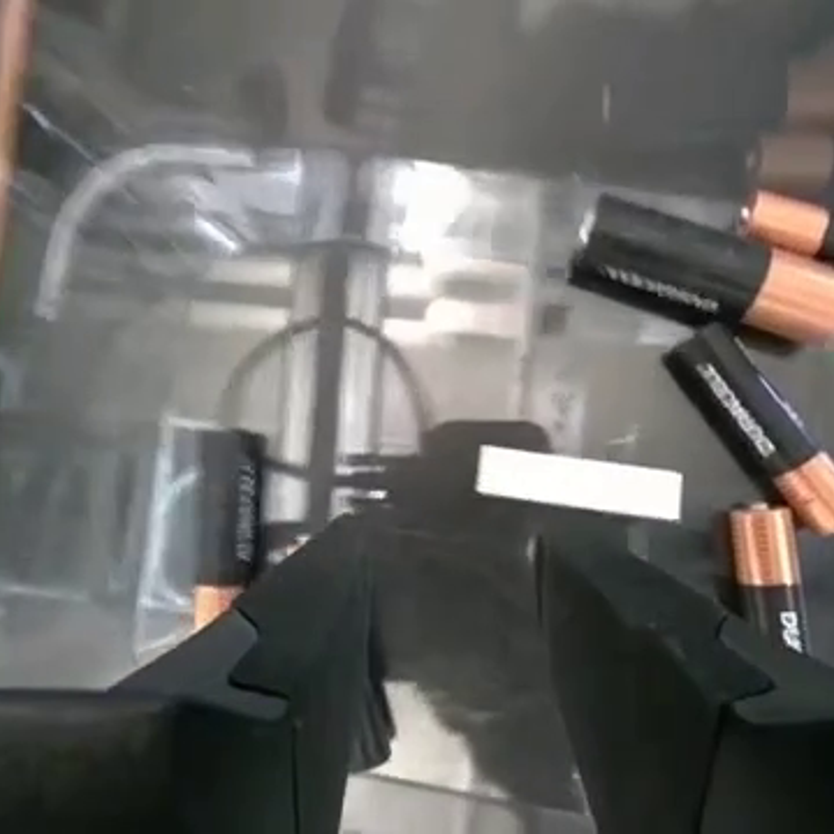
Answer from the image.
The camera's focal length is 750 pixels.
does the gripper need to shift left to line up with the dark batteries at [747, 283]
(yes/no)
No
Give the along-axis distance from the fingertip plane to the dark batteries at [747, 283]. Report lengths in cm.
Around 3.9 centimeters forward.
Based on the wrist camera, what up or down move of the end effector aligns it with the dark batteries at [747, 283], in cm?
Target offset 3.3 centimeters up.
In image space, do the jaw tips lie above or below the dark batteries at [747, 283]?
In the picture, the jaw tips are below the dark batteries at [747, 283].
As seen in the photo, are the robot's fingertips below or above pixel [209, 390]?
In the photo, the robot's fingertips are below pixel [209, 390].
